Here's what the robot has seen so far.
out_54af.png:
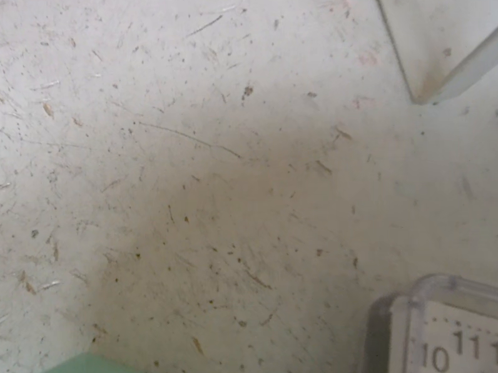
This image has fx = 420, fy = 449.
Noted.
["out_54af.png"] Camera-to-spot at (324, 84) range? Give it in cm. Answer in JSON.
{"answer_cm": 17.5}

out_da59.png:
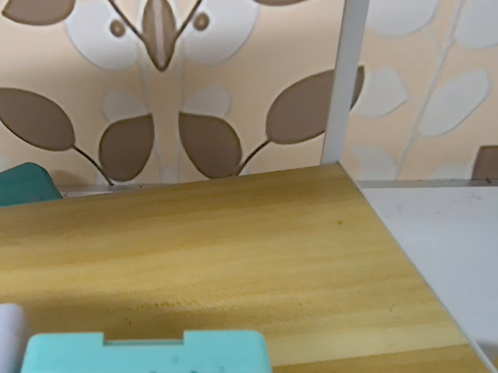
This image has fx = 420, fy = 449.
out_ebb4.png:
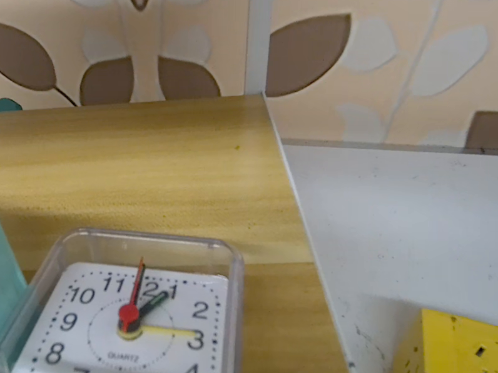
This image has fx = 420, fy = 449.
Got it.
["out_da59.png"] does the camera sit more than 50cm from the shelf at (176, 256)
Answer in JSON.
{"answer": false}

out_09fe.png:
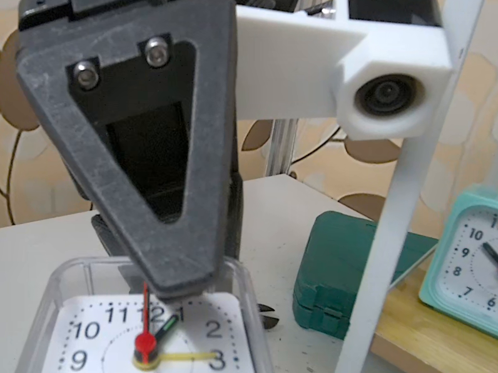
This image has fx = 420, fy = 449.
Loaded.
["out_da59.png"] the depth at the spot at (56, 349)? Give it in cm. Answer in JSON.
{"answer_cm": 9.2}

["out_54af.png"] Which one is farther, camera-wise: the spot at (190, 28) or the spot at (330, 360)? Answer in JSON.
{"answer": "spot at (190, 28)"}

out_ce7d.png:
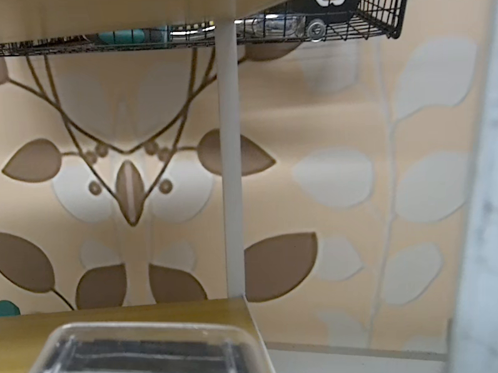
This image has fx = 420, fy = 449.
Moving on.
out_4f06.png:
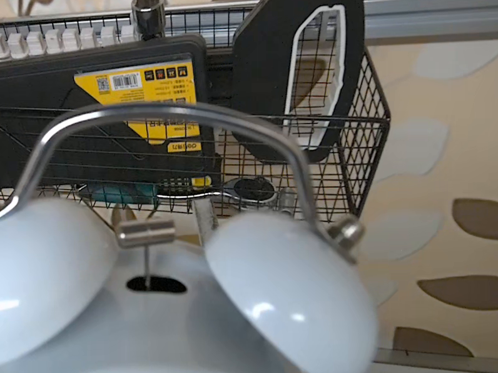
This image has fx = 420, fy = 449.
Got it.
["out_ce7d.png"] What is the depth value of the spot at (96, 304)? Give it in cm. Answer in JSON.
{"answer_cm": 53.2}

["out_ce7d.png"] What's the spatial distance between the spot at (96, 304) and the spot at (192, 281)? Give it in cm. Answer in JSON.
{"answer_cm": 13.9}

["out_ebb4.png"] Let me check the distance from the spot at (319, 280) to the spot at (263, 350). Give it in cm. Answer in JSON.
{"answer_cm": 3.5}

